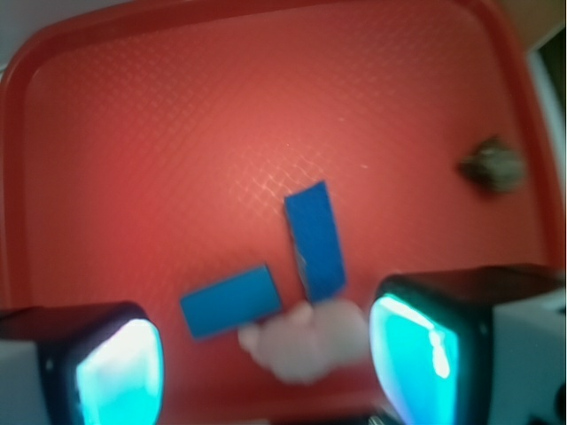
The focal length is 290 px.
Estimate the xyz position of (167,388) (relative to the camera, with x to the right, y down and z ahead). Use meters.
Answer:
(-0.068, 0.115, 0.190)

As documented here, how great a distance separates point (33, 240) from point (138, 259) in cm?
8.5

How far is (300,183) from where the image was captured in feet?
0.652

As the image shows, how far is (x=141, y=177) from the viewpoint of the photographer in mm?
203

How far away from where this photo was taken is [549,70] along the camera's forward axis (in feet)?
0.674

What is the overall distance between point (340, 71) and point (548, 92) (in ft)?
0.563

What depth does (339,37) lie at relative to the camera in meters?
0.208

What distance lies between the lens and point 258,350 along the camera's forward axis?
179 mm

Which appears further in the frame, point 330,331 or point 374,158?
point 374,158

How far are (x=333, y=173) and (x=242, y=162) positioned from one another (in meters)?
0.063

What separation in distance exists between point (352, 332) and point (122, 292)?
15.1 centimetres

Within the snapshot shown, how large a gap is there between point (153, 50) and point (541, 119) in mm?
289

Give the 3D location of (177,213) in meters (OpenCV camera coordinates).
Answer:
(-0.063, -0.002, 0.199)

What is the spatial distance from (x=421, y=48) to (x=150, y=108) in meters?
0.204

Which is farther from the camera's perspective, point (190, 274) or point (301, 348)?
point (190, 274)

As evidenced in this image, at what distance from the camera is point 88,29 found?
0.209m

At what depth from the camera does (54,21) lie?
0.689 ft

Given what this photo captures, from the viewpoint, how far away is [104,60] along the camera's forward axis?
212 mm

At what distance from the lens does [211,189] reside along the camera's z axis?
0.657 ft

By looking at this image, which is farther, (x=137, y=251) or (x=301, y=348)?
(x=137, y=251)

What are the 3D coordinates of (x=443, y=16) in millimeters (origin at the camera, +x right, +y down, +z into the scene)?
(134, -154, 208)
